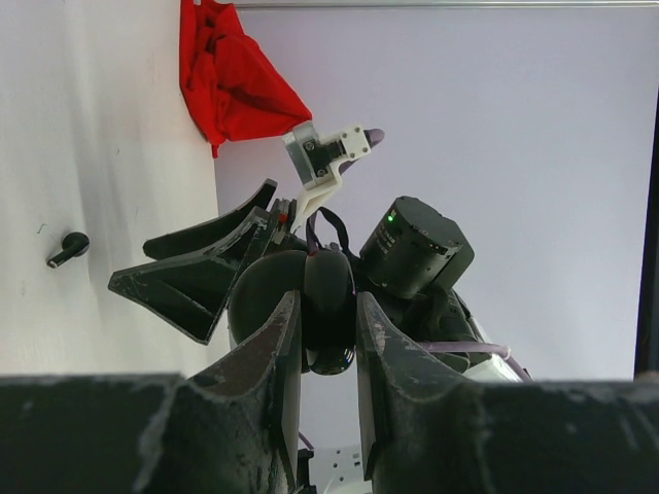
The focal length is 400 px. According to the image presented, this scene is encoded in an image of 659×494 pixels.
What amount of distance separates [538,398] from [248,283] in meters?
0.137

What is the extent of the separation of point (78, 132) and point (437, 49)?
70.6cm

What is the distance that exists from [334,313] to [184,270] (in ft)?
0.544

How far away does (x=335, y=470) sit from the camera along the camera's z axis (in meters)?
0.514

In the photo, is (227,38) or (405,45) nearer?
(227,38)

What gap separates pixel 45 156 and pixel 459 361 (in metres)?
0.308

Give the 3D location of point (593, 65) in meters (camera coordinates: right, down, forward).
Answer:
(0.531, -0.373, 0.818)

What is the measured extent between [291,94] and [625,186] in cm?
74.4

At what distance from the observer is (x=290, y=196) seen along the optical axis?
789 mm

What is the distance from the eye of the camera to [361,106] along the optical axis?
0.784m

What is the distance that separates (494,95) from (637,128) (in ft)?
1.080

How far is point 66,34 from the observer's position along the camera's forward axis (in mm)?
265

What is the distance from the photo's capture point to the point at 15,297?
204 millimetres

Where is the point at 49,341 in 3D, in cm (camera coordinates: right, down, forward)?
(-16.5, 5.5, 22.9)

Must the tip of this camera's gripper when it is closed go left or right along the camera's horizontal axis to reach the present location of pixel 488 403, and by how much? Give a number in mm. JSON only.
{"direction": "right", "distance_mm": 17}

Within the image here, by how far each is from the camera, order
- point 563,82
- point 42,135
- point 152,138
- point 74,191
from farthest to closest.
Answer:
point 563,82, point 152,138, point 74,191, point 42,135

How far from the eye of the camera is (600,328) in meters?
0.900

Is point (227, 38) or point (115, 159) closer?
point (115, 159)

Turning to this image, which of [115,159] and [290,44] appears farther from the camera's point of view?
[290,44]

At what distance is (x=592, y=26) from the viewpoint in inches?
31.76

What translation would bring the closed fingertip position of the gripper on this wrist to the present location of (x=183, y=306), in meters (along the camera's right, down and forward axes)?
(-0.103, 0.022, 0.128)

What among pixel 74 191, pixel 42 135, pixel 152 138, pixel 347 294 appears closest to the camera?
pixel 347 294

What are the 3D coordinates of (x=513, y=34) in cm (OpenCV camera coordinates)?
(35.5, -42.4, 79.5)

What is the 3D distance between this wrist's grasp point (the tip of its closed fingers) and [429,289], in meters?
0.173

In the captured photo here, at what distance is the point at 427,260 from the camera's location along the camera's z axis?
0.275 metres

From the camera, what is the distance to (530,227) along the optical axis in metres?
0.852

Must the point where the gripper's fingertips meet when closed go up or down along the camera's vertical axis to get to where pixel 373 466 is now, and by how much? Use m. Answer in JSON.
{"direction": "down", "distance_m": 0.038}
